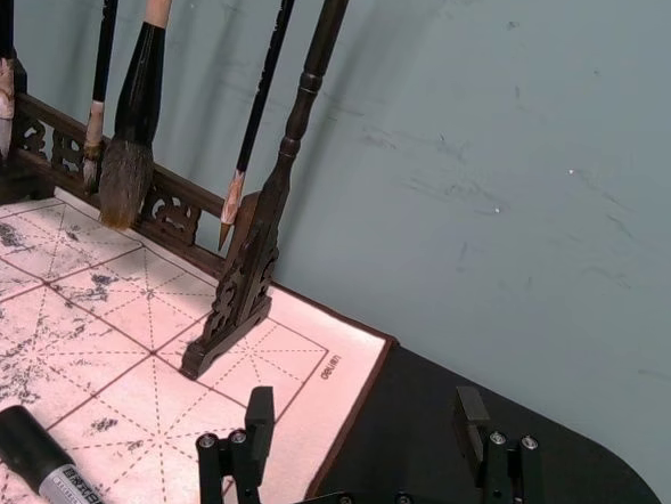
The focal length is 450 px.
Q: What is the depth value of the spot at pixel <387, 48>?
A: Approx. 36.0 cm.
Q: What is the depth value of the spot at pixel <395, 132>?
A: Approx. 37.8 cm.
Q: What is the depth value of the marker at <50, 477>?
A: Approx. 21.0 cm.
Q: What is the depth value of the spot at pixel <490, 214>?
A: Approx. 37.3 cm.
Q: What is the depth value of the spot at pixel <659, 146>?
A: Approx. 32.4 cm.
Q: What is the depth value of the spot at pixel <504, 279>?
A: Approx. 38.5 cm.
